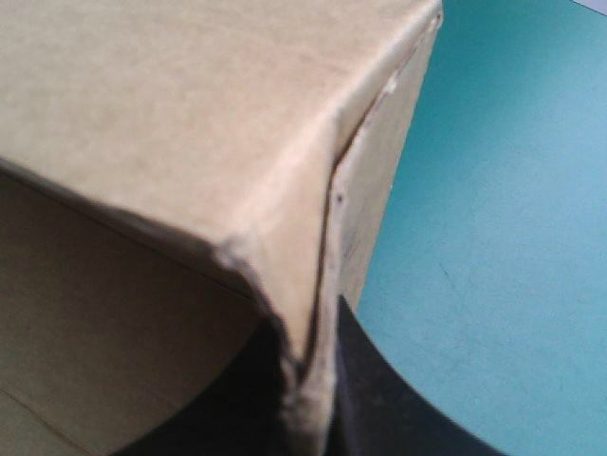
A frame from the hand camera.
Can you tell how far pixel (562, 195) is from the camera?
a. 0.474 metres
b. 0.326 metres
b.
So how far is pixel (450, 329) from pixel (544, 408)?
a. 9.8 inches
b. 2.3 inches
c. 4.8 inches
b.
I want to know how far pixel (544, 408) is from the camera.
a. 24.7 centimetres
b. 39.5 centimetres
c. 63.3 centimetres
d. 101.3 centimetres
a.
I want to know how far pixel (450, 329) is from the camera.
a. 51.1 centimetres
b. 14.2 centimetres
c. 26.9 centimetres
c.
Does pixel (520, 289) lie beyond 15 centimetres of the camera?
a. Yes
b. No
a.
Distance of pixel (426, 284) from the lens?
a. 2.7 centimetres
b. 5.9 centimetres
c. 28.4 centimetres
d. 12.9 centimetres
c.
